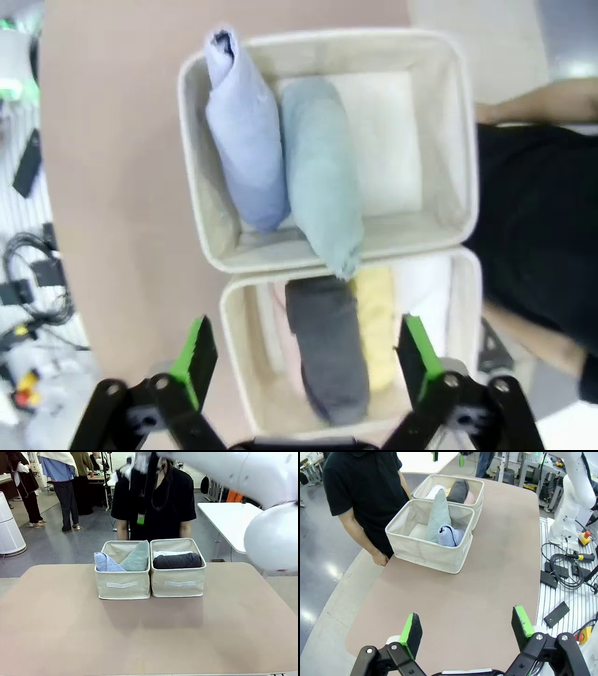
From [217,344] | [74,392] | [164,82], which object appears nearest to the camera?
[164,82]

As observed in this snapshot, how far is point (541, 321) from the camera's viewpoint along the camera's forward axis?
411 millimetres

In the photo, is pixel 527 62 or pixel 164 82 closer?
pixel 164 82

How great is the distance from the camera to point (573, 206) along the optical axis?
0.301 m

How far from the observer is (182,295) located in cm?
48.5

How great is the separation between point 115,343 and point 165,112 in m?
0.388

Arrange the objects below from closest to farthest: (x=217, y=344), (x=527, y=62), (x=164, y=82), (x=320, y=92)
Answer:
(x=320, y=92), (x=164, y=82), (x=217, y=344), (x=527, y=62)

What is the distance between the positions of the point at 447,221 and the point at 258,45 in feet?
0.915

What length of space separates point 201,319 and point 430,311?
0.355 m

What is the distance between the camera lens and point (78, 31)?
1.284ft

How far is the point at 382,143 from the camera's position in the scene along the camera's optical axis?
0.430 metres

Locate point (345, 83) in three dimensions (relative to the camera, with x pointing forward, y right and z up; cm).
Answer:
(41.3, 6.1, 19.6)

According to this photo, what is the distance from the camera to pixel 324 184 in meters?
0.305

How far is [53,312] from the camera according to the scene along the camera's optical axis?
650mm

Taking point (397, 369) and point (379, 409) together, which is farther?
point (397, 369)

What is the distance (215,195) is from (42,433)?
643 millimetres

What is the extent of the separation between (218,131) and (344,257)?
167 mm

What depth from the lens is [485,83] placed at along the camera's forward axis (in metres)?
1.188

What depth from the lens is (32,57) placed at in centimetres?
48.8

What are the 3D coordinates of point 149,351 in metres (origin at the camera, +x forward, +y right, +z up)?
(0.509, -0.251, -0.196)

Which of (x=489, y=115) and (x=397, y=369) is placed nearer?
(x=397, y=369)

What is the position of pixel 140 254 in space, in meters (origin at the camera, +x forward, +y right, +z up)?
(0.472, -0.237, -0.031)

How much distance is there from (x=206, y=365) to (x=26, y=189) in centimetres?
74.3
